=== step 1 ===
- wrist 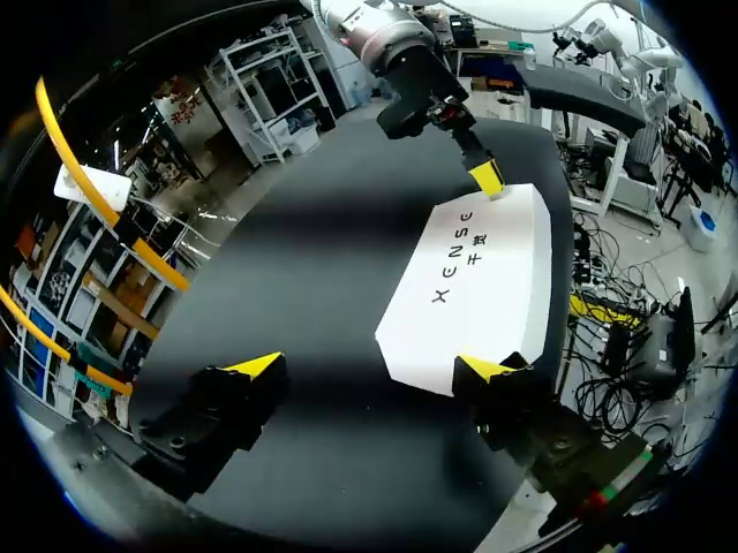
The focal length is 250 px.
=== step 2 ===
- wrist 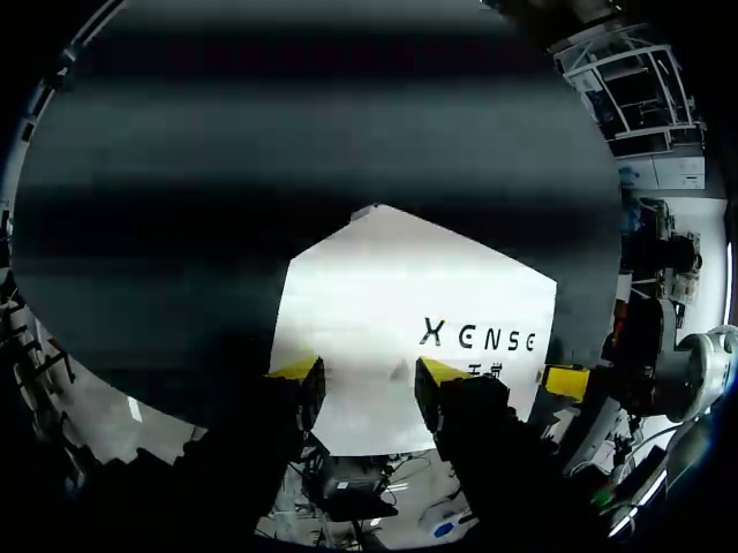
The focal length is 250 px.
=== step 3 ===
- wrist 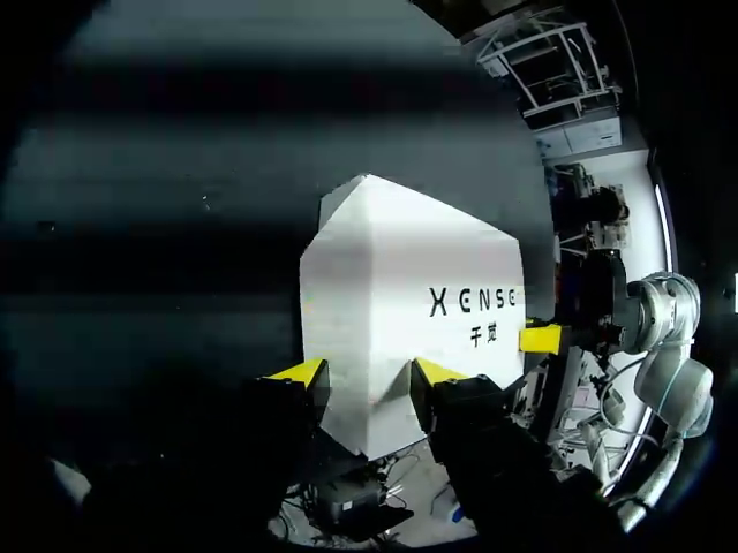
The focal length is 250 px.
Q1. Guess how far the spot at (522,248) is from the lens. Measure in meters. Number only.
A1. 0.34

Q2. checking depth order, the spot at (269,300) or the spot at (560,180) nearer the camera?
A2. spot at (269,300)

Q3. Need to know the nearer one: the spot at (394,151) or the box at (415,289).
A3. box at (415,289)

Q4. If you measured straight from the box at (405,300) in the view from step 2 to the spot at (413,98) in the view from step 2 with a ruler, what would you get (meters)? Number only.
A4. 0.17

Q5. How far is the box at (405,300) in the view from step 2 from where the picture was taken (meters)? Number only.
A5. 0.13

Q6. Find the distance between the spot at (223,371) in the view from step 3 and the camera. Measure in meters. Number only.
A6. 0.10

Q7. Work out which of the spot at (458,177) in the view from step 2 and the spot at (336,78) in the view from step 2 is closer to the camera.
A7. spot at (336,78) in the view from step 2

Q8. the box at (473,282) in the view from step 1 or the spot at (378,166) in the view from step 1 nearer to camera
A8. box at (473,282) in the view from step 1

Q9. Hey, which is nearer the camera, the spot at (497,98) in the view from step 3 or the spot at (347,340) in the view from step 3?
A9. spot at (347,340) in the view from step 3

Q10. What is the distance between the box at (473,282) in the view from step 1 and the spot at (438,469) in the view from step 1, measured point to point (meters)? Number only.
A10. 0.18

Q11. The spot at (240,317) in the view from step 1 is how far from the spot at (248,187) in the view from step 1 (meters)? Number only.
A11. 2.98

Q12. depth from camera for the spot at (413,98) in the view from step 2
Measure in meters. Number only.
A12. 0.17

